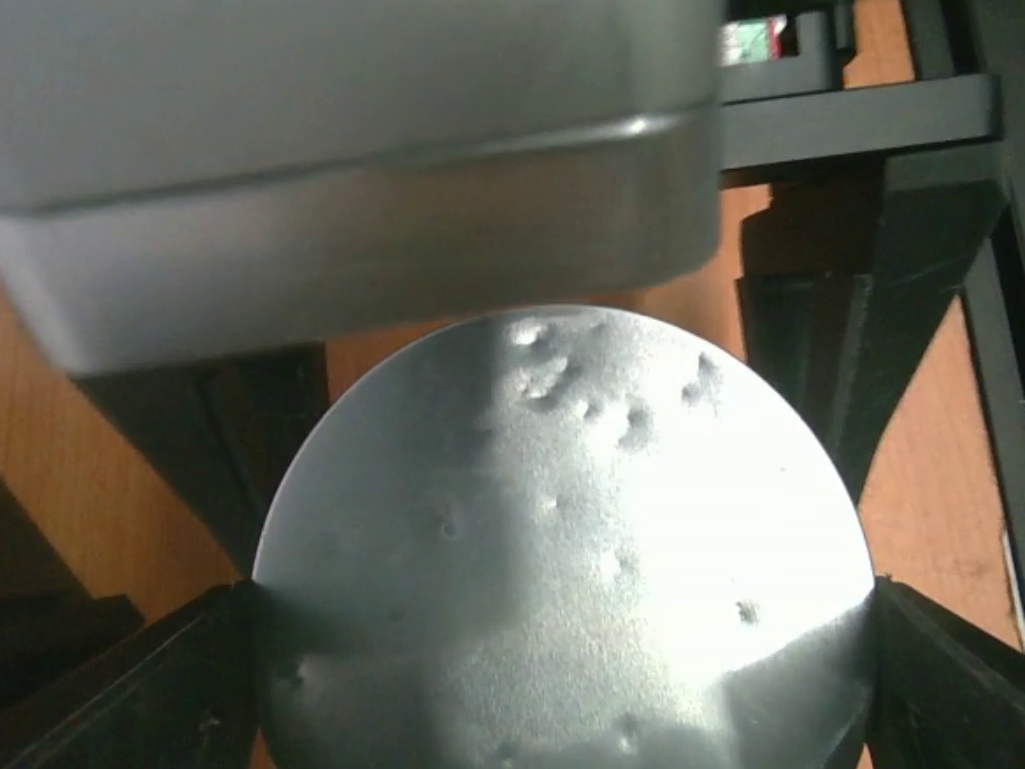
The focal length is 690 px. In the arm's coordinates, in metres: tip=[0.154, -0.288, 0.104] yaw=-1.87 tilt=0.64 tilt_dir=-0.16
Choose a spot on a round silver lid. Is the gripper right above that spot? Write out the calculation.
Round silver lid: at (564, 567)
Where the gripper would land: (560, 630)
Error right in the image ≈ 0.001 m
Error up in the image ≈ 0.009 m
Image right, in the arm's axes = (cos(yaw), sin(yaw)) = (cos(-1.87), sin(-1.87)) = (-0.295, -0.956)
Image up, in the arm's axes = (-sin(yaw), cos(yaw)) = (0.956, -0.295)
Move = error right · image right + error up · image up = 0.001 · (-0.295, -0.956) + 0.009 · (0.956, -0.295) = (0.008, -0.004) m
Target = tip + move = (0.154, -0.288) + (0.008, -0.004) = (0.162, -0.292) m
Length of the move = √(0.008² + (-0.004)²) = 0.009 m
Lined up (within 0.02 m)? 0.009 < 0.02, so yes
